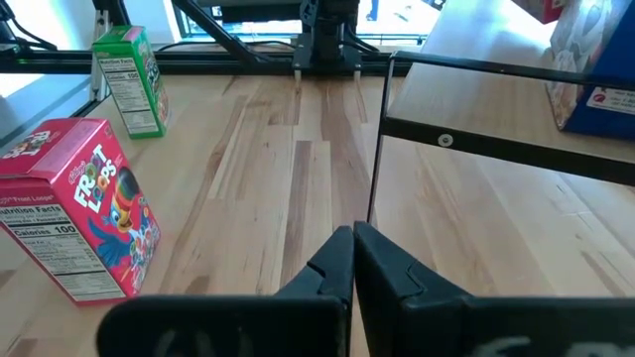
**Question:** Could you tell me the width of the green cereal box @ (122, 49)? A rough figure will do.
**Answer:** approx. 6 centimetres

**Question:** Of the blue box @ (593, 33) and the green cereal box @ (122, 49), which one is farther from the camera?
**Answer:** the green cereal box

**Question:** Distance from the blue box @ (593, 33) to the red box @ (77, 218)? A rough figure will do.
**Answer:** approx. 30 centimetres

